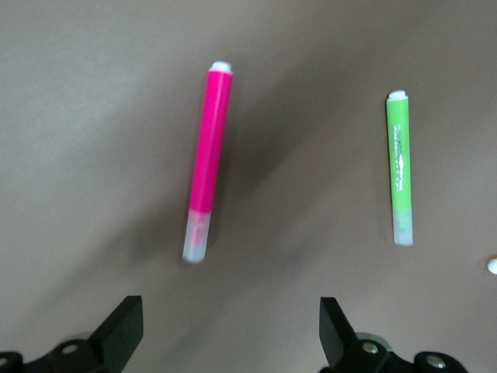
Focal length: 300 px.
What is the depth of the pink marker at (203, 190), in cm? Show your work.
Actual span ≈ 14.0 cm
Endpoints: (193, 263), (222, 61)
Apparent span = √((222 - 193)² + (263 - 61)²) = 204 px
Depth = focal length · actual span / apparent span = 300 · 14.0 / 204 = 20.6 cm
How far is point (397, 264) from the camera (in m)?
0.29
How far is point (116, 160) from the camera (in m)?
0.19
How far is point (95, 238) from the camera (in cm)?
20.1
